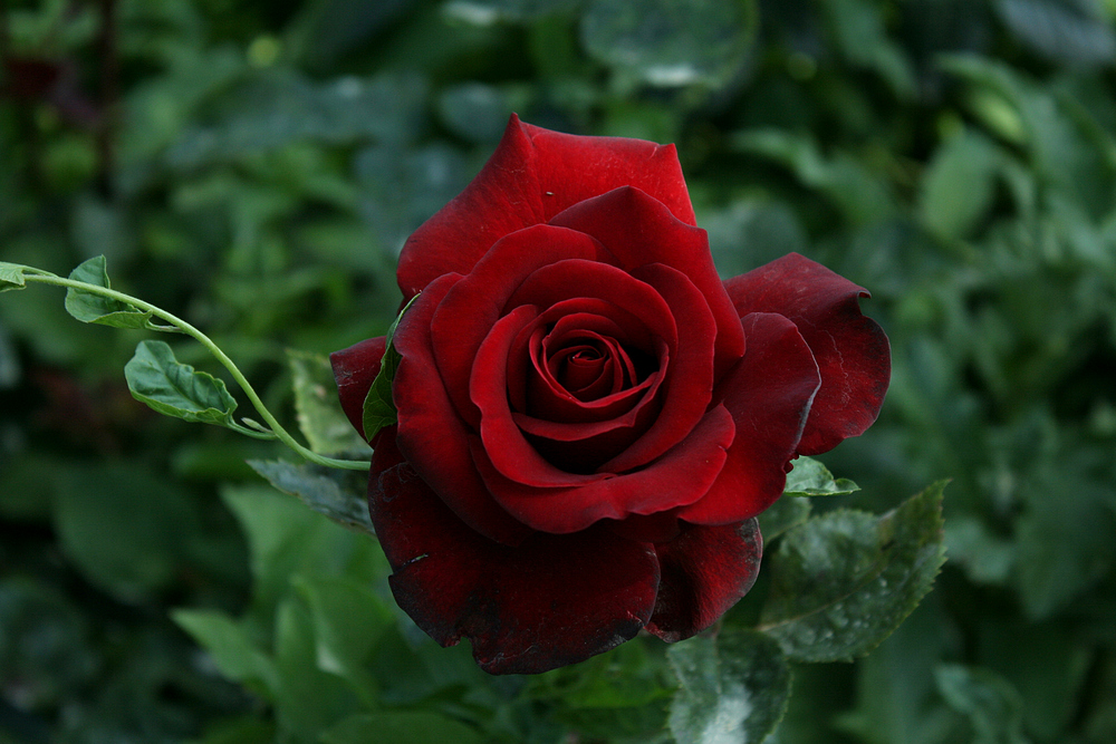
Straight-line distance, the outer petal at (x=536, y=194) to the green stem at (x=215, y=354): 66 millimeters.
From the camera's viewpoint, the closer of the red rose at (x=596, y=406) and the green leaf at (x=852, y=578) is the red rose.
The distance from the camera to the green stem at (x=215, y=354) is 232 millimeters.
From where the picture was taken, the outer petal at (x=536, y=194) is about 244 millimeters away.
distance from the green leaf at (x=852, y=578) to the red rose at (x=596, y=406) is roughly 90 millimeters
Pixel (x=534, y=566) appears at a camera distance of 222 millimeters.
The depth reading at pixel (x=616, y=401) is 221 millimeters.
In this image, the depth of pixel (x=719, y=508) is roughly 211 millimeters.
